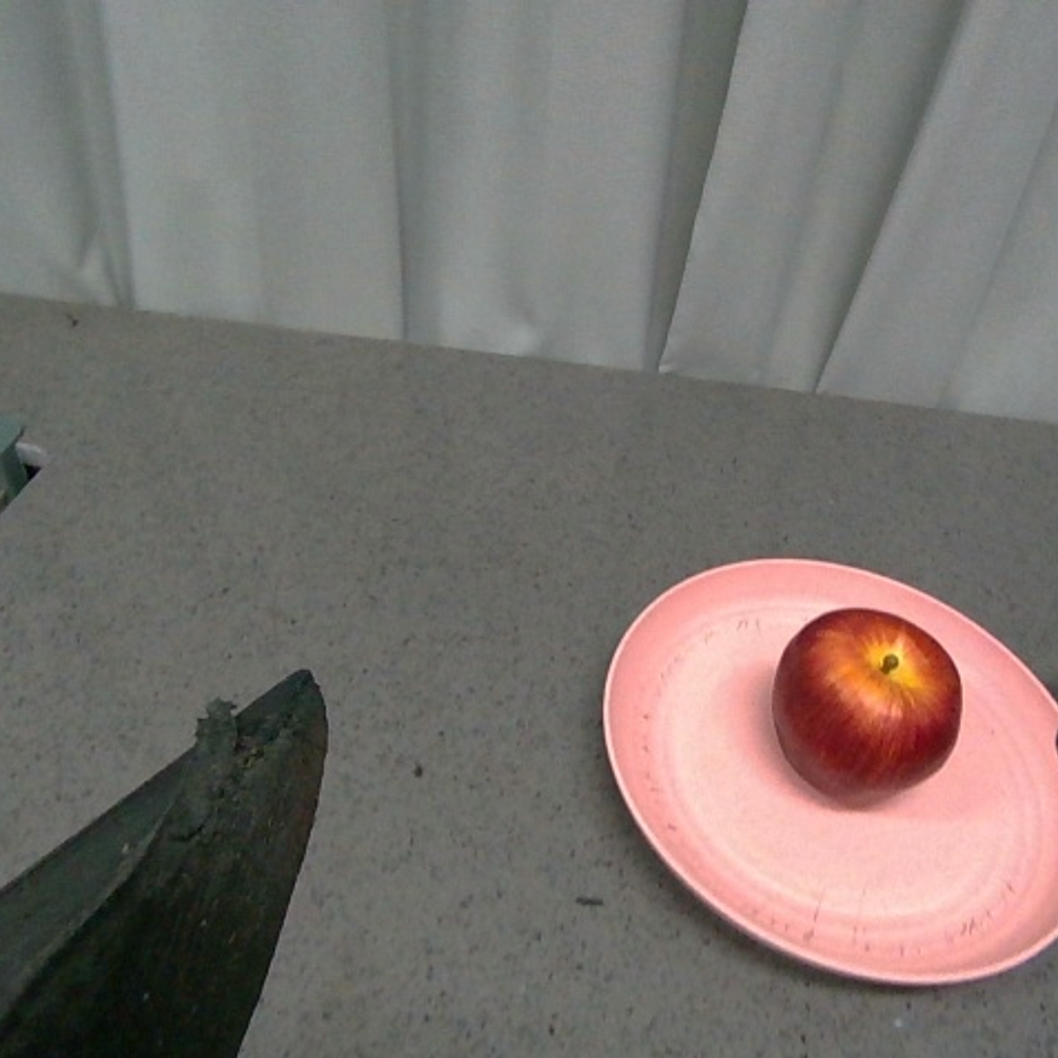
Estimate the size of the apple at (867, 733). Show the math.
Physical span ≈ 8.2 cm
Edge pixels: (867, 608), (867, 801)
Span in pixels = 801 − 608 = 193 px
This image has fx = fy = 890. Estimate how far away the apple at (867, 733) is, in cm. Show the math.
Depth = focal length × physical span ÷ span in pixels = 890 × 8.2 ÷ 193 = 37.8 cm
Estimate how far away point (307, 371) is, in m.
0.645
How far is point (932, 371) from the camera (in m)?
0.680
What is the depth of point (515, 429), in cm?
61.7
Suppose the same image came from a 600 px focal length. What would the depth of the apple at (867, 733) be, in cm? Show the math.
Depth = focal length × physical span ÷ span in pixels = 600 × 8.2 ÷ 193 = 25.5 cm
